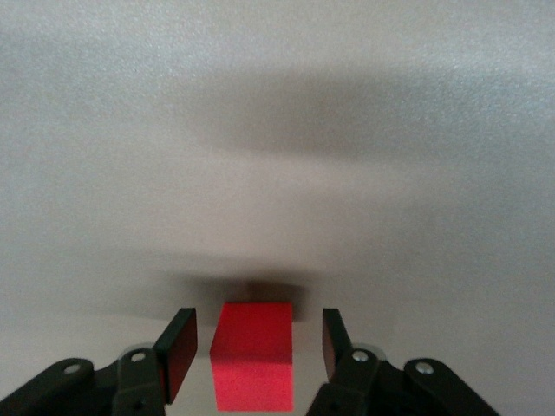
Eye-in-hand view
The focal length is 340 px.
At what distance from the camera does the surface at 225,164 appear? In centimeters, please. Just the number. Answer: 14.3
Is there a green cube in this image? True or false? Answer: false
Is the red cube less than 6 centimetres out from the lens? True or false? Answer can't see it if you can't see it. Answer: false
